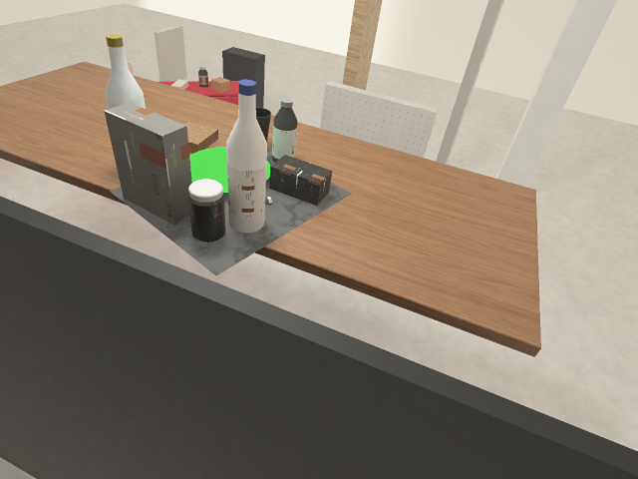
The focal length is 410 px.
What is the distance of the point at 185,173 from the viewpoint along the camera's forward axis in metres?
0.826

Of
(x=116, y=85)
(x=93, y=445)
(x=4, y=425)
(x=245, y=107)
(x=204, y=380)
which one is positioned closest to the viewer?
(x=204, y=380)

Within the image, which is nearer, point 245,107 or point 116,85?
point 245,107

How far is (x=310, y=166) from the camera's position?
99.0 cm

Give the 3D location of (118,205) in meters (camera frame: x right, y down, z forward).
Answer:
(-1.144, -0.196, 2.346)

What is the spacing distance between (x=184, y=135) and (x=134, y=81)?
220mm

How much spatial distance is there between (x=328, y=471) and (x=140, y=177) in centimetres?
65.3

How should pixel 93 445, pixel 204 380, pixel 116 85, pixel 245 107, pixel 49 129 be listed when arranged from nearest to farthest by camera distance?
pixel 204 380
pixel 245 107
pixel 93 445
pixel 116 85
pixel 49 129

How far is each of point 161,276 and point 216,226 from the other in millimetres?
437

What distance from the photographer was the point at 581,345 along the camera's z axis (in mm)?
1932

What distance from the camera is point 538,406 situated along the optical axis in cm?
165.8

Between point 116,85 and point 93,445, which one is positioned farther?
point 116,85

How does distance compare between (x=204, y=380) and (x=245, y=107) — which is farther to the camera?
(x=245, y=107)

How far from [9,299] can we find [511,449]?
1.993 feet

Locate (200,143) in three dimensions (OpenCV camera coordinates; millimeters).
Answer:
(-313, -255, 1091)

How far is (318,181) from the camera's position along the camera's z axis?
94.2cm

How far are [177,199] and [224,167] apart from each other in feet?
0.805

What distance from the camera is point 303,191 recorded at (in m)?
0.967

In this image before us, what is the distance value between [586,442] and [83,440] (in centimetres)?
85.9

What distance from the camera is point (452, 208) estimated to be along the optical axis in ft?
3.402

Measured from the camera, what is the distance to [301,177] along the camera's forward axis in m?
0.948

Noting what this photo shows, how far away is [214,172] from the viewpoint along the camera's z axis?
3.382 feet

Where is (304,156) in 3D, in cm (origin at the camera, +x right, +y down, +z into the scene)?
(-4.1, -23.4, 115.7)
